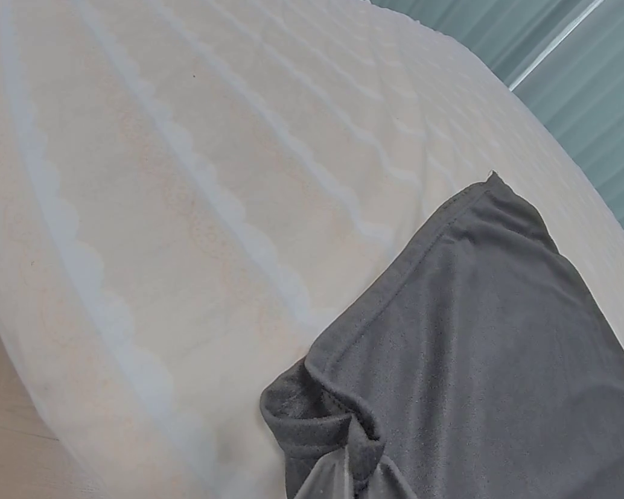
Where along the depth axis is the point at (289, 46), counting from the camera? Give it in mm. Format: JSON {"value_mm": 331}
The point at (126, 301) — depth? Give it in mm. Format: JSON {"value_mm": 123}
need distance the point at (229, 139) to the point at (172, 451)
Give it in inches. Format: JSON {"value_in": 7.0}
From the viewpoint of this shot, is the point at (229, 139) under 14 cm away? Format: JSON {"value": false}
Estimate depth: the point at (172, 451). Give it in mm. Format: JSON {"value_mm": 99}
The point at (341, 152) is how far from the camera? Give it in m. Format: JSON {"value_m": 0.245}
